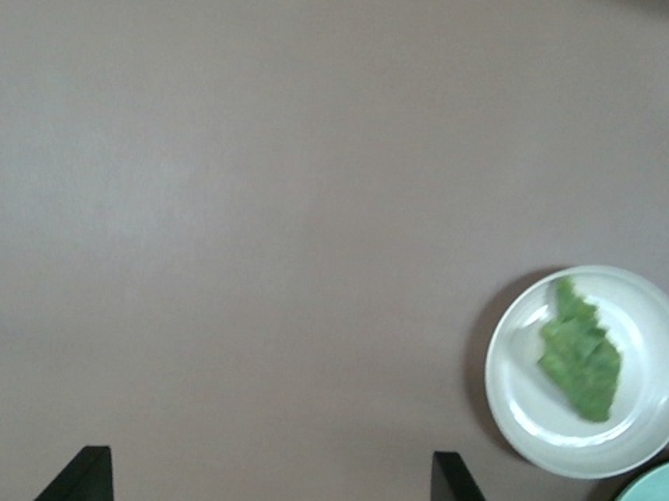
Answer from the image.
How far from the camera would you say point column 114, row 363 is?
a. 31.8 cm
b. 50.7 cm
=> b.
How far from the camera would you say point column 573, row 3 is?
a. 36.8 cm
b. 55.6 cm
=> b.
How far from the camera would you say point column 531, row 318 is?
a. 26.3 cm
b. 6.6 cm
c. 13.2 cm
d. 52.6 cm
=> d.
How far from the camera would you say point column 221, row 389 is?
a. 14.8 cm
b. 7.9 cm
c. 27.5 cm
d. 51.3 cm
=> d.
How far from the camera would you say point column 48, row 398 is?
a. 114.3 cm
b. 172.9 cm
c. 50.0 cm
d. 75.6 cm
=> c.
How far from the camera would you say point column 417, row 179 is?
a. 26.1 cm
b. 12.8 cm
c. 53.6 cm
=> c.
